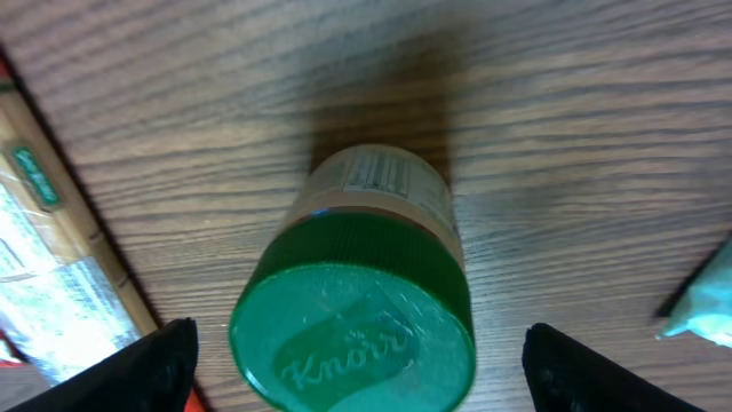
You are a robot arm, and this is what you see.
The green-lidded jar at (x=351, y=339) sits 0.4 cm from the gripper's fingertips.
